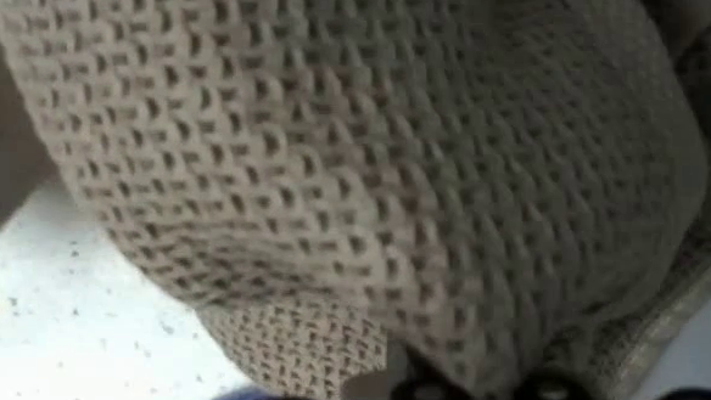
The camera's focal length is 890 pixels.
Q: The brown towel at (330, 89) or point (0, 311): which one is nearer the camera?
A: The brown towel at (330, 89) is closer to the camera.
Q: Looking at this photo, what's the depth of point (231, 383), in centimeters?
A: Maybe 28.1 centimeters.
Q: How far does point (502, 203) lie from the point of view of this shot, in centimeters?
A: I'd estimate 13.2 centimeters.
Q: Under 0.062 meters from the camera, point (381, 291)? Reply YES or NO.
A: NO
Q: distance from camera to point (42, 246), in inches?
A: Approximately 10.6 inches.
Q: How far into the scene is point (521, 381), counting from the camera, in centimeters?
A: Its depth is about 13.2 centimeters.
